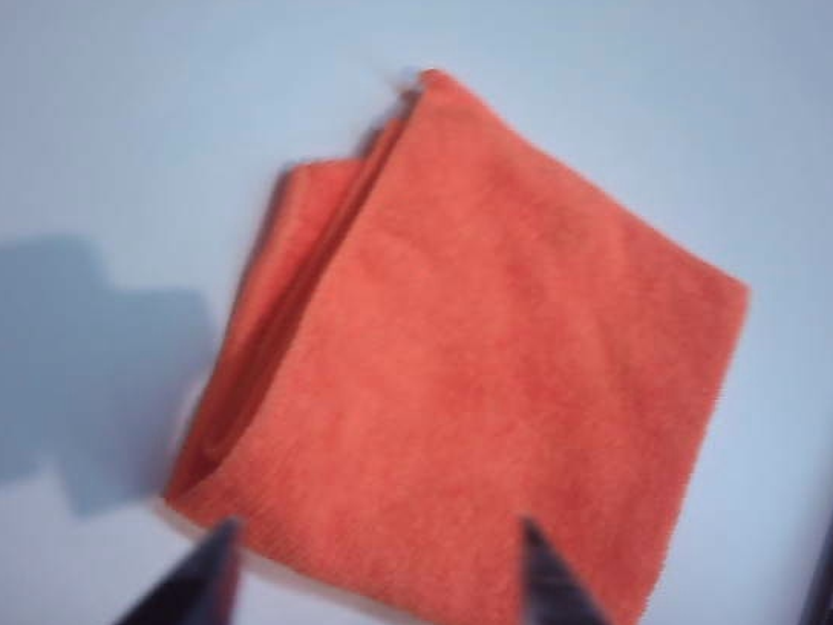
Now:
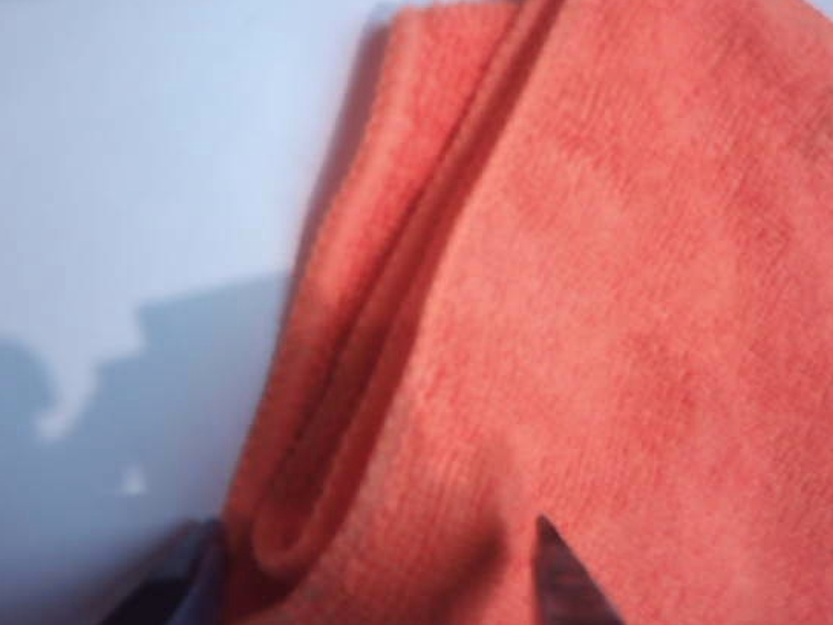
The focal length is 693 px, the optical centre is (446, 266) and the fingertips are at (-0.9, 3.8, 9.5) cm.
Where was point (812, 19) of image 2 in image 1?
[552, 167]
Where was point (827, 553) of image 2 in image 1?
[581, 499]
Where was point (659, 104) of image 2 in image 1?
[451, 214]
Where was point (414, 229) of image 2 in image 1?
[301, 278]
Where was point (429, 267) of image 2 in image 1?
[308, 296]
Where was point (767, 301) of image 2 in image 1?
[531, 331]
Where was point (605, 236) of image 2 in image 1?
[419, 286]
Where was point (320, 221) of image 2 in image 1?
[249, 274]
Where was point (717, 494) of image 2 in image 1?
[499, 449]
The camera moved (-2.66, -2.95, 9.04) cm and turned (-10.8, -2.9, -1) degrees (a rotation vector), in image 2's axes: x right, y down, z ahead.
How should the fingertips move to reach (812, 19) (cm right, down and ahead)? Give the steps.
In image 1: (552, 167)
Lens distortion: small
Corrected for the turn = (552, 167) rotated by (10.8, 2.9, 1) degrees = (597, 29)
Parallax in x = 597 − 812 = -215 px
Pixels from centre = 597 − 446 = 151 px
Depth = (focal length × move right − pixels from centre × move ahead) ÷ parallax = (693 × (-2.66) − 151 × 9.04) ÷ (-215) = (-1843.38 − 1365.04) ÷ (-215) = -3208.42 ÷ (-215) = 14.9 cm
Right of the camera = (x − centre x) × depth ÷ focal length = (812 − 446) × 14.9 ÷ 693 = 7.9 cm
Down from the camera = (y − centre y) × depth ÷ focal length = (19 − 266) × 14.9 ÷ 693 = -5.3 cm
Offset = (right, down, depth) − fingertips = (7.9, -5.3, 14.9) − (-0.9, 3.8, 9.5) = (8.8, -9.1, 5.4) cm
Would closing now pinch that exact spot? no
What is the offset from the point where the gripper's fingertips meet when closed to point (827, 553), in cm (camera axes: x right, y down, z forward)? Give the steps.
In image 1: (581, 499)
Lens distortion: small
Corrected for the turn = (581, 499) rotated by (10.8, 2.9, 1) degrees = (608, 365)
Parallax in x = 608 − 827 = -219 px
Pixels from centre = 608 − 446 = 162 px
Depth = (focal length × move right − pixels from centre × move ahead) ÷ parallax = (693 × (-2.66) − 162 × 9.04) ÷ (-219) = (-1843.38 − 1464.48) ÷ (-219) = -3307.86 ÷ (-219) = 15.1 cm
Right of the camera = (x − centre x) × depth ÷ focal length = (827 − 446) × 15.1 ÷ 693 = 8.3 cm
Down from the camera = (y − centre y) × depth ÷ focal length = (553 − 266) × 15.1 ÷ 693 = 6.3 cm
Offset = (right, down, depth) − fingertips = (8.3, 6.3, 15.1) − (-0.9, 3.8, 9.5) = (9.2, 2.5, 5.6) cm
Would closing now pinch that exact spot? no
